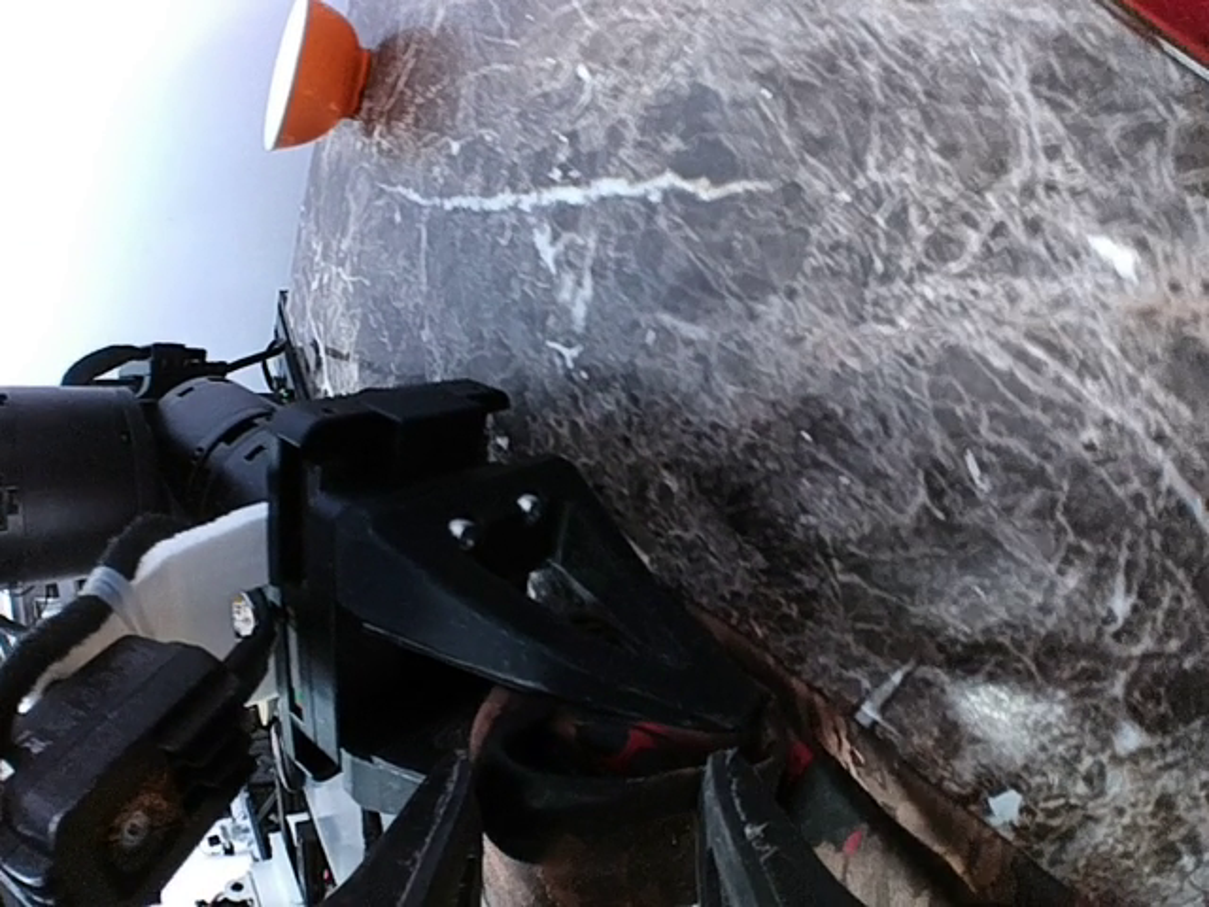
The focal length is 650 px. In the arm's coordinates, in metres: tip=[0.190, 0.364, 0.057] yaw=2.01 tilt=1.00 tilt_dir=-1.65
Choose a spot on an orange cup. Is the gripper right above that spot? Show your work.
Orange cup: pixel (322, 70)
Spot straight below the gripper: (676, 750)
Gap right in the image ≈ -0.307 m
Gap up in the image ≈ 0.298 m
Image right, in the arm's axes = (cos(yaw), sin(yaw)) = (cos(2.01), sin(2.01)) = (-0.425, 0.905)
Image up, in the arm's axes = (-sin(yaw), cos(yaw)) = (-0.905, -0.425)
Move = gap right × image right + gap up × image up = -0.307 × (-0.425, 0.905) + 0.298 × (-0.905, -0.425) = (-0.139, -0.404) m
Goal = tip + move = (0.190, 0.364) + (-0.139, -0.404) = (0.051, -0.040) m
Distance to move = √((-0.139)² + (-0.404)²) = 0.427 m
Lined up (within 0.02 m)? 0.427 ≥ 0.02, so no
